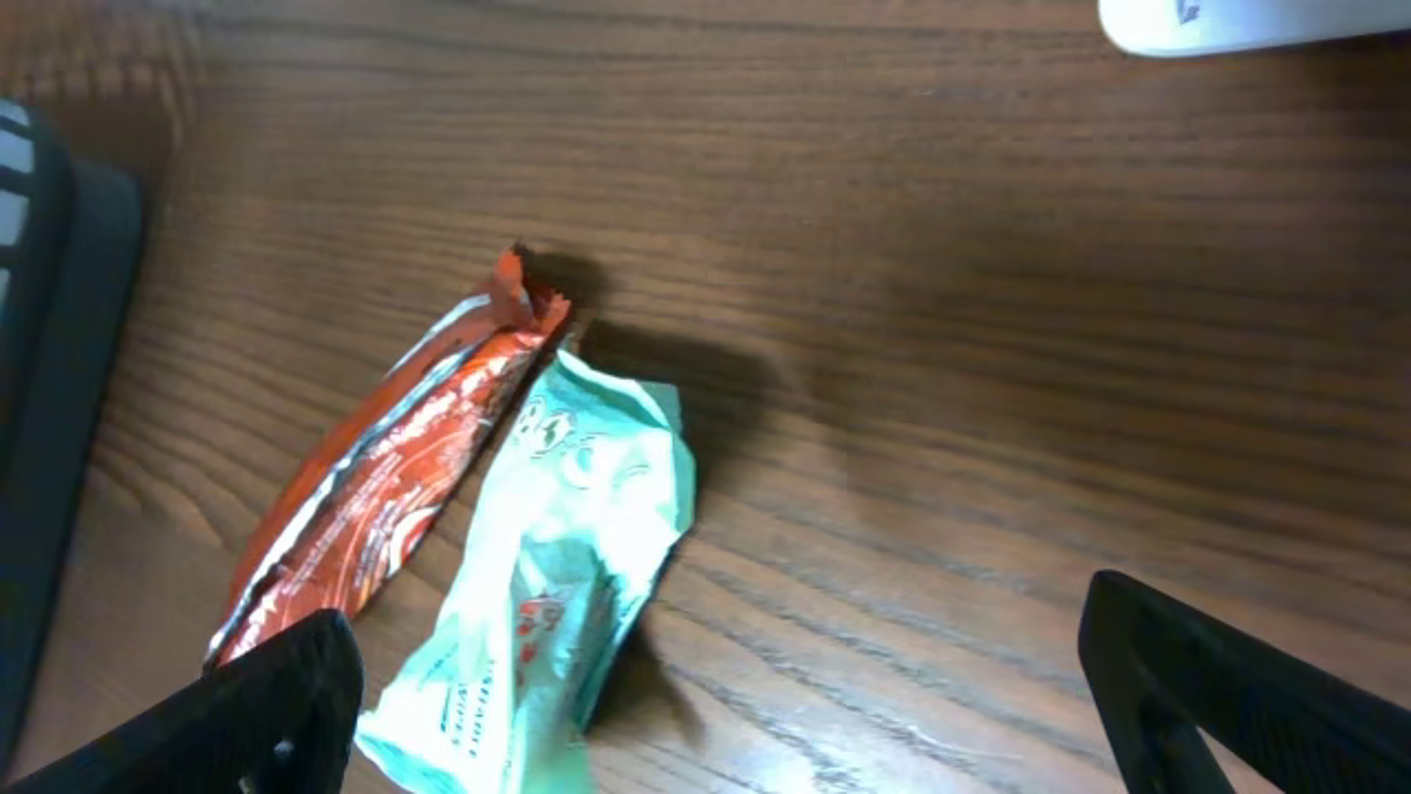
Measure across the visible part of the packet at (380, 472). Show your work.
Real size ≈ 3.8 cm
Edge pixels: (334, 433), (436, 518)
Size in the image = √((436 - 334)² + (518 - 433)²) = 133 px
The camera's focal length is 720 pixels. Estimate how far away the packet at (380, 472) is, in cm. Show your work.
Distance from the camera = focal length · real size / size in the image = 720 · 3.8 / 133 = 20.6 cm
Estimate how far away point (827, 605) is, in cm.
17.2
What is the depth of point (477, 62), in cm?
25.1
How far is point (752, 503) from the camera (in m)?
0.18
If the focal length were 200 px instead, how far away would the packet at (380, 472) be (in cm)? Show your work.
Distance from the camera = focal length · real size / size in the image = 200 · 3.8 / 133 = 5.7 cm
